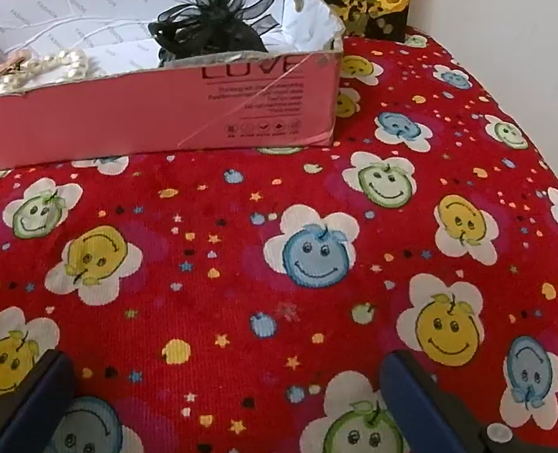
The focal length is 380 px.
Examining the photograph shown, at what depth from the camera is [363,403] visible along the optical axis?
0.112 metres

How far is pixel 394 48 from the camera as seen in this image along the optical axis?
0.303 m

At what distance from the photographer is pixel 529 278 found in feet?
0.486

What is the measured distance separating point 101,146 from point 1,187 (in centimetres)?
6.0

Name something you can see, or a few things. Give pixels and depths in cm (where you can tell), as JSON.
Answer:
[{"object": "pink hair clip", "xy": [1, 75], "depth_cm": 22.6}, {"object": "pearl bracelet", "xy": [51, 67]}, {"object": "bow", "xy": [209, 22], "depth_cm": 19.4}, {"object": "red cloth", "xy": [225, 261], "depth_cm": 14.4}]

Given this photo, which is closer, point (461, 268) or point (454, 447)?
point (454, 447)

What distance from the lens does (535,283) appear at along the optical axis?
147 mm

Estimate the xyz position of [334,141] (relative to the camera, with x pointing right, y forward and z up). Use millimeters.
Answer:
(30, 198, 45)

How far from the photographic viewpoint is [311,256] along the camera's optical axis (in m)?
0.150

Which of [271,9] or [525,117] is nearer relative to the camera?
[271,9]

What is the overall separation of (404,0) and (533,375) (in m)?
0.316

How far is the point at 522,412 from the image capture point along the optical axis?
109 mm

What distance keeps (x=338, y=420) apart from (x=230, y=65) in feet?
0.461

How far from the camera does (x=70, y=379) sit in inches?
3.94

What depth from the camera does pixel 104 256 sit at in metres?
0.141

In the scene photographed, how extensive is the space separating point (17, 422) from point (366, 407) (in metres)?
0.101

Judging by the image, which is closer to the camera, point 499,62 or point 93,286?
point 93,286

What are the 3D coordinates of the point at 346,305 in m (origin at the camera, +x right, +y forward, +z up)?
(0.025, 0.137, -0.029)
